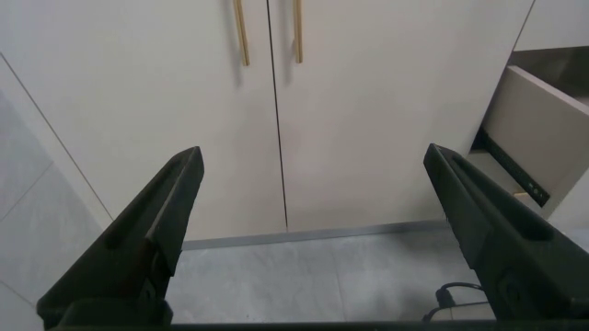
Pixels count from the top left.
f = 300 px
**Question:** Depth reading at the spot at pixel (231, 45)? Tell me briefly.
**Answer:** Estimated at 18.0 inches.

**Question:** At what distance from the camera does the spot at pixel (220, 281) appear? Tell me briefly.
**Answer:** About 29.3 inches.

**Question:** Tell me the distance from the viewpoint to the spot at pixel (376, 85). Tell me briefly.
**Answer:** Maybe 19.7 inches.

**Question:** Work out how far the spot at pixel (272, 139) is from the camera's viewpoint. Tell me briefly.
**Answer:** Somewhere near 22.5 inches.

